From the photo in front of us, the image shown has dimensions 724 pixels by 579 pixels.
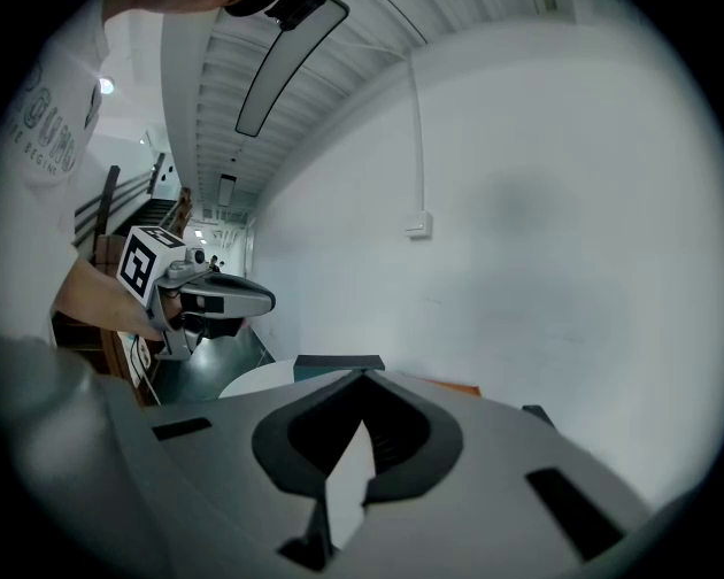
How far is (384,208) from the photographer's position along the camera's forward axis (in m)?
0.708

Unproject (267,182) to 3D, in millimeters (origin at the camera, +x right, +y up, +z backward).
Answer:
(-1579, 1794, -2407)

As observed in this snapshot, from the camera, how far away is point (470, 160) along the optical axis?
1.440 ft

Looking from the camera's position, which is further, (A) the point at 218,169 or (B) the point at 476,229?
(A) the point at 218,169

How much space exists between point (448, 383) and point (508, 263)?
41.9cm

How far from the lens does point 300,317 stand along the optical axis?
1.299 meters

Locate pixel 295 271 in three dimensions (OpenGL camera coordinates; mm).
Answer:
(-537, 145, -1355)

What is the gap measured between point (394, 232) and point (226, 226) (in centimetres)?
497.2

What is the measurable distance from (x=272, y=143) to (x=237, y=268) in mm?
3562

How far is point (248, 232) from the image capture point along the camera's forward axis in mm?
3325

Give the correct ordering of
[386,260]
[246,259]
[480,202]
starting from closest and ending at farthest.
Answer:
1. [480,202]
2. [386,260]
3. [246,259]

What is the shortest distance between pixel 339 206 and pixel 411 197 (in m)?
0.472

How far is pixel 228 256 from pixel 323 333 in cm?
465.0

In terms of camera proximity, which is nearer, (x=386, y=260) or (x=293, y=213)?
(x=386, y=260)

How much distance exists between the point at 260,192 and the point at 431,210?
3.494 meters

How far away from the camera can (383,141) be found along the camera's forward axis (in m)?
0.696

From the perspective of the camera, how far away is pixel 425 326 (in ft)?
1.903

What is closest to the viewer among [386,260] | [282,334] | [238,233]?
[386,260]

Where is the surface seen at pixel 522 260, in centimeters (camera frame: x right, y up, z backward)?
(43.3, 7.9, -36.7)

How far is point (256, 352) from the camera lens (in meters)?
2.313

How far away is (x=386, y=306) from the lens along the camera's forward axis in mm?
705

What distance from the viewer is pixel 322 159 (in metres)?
1.104

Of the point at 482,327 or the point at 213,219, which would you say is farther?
the point at 213,219
